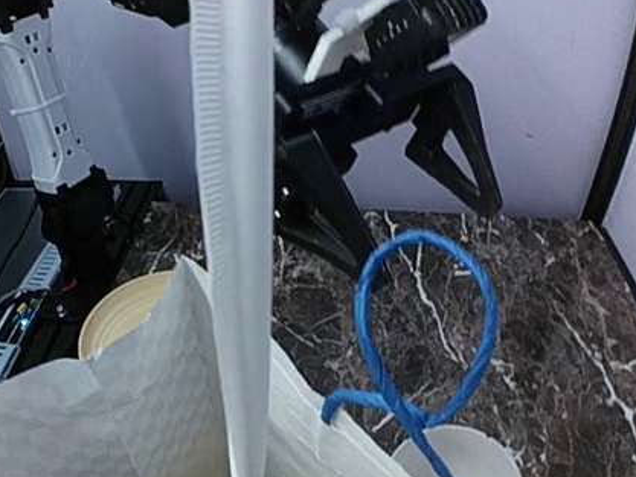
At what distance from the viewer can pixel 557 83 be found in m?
0.70

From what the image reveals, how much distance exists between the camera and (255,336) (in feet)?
0.26

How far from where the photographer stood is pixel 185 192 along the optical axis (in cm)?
83.1

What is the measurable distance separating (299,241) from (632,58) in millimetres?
677

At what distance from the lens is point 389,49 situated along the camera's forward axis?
0.22 metres

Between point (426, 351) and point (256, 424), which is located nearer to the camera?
point (256, 424)

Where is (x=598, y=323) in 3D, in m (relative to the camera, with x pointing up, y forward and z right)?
(-0.105, 0.600, 0.361)

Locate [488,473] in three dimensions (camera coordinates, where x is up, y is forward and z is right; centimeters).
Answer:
(-19.8, 40.3, 15.1)

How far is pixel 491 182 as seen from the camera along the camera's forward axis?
286 mm

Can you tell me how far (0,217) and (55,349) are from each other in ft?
1.07

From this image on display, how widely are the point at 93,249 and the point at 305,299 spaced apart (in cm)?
27.0

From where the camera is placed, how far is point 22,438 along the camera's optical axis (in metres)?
0.21

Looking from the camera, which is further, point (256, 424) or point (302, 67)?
point (302, 67)

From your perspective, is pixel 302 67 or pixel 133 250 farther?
pixel 133 250

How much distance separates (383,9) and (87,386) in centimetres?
21.2

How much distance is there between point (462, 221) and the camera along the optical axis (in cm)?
75.6

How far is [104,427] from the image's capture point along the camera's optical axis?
9.14 inches

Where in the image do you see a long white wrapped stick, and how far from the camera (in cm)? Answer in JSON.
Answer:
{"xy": [234, 189], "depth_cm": 7.1}
